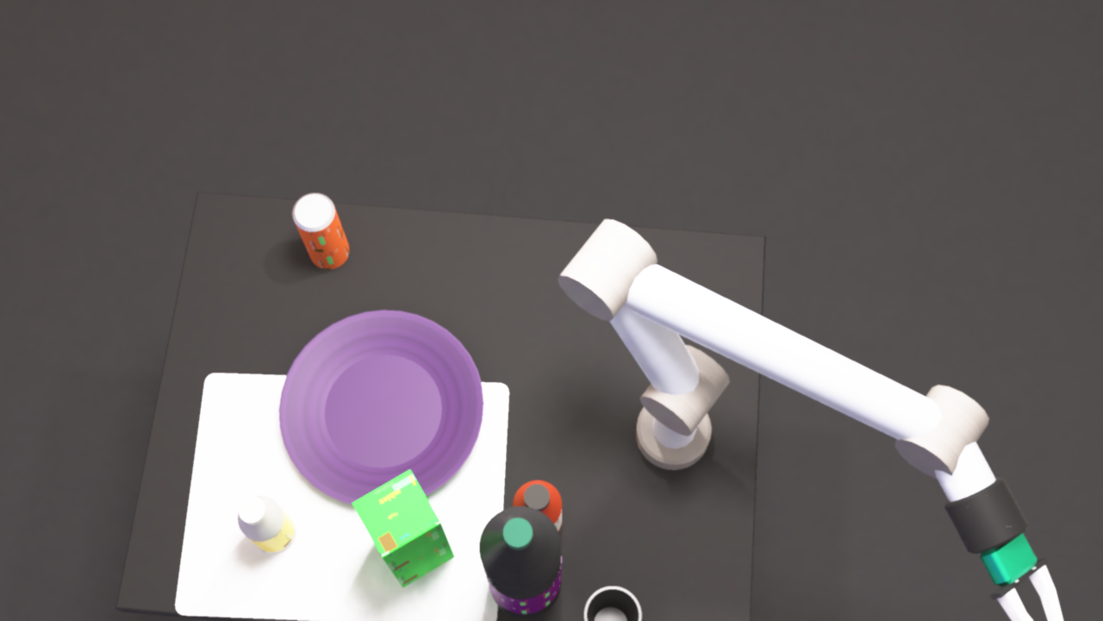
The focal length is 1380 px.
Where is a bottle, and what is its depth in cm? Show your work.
Location: (266, 524)
Edge pixels: (250, 539), (282, 508)
Size in pixels = sqrt((282 - 250)^2 + (539 - 508)^2) = 45 px
Real size ≈ 5.1 cm
Distance = focal length * real size / size in pixels = 1380 * 5.1 / 45 = 156.4 cm
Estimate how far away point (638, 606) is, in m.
1.598
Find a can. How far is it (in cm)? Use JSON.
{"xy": [320, 230], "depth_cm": 171.5}
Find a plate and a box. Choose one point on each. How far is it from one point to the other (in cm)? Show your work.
Plate: pixel (381, 404), depth ≈ 176.6 cm
Box: pixel (404, 529), depth ≈ 150.3 cm
Difference in the image plane ≈ 13.1 cm
Depth difference = 176.6 - 150.3 = 26.3 cm
Distance = sqrt(difference in the image plane^2 + depth difference^2) = sqrt(13.1^2 + 26.3^2) = 29.4 cm
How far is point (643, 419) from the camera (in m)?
1.724
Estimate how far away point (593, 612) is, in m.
1.646
